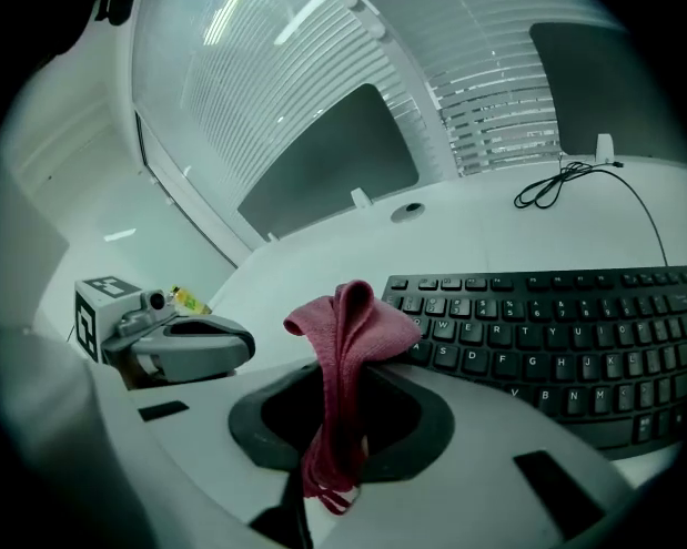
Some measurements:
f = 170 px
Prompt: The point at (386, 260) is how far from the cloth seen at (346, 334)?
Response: 16.3 cm

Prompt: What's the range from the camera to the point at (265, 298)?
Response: 38.3 cm

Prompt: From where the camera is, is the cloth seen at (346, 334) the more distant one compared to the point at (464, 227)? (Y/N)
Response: N

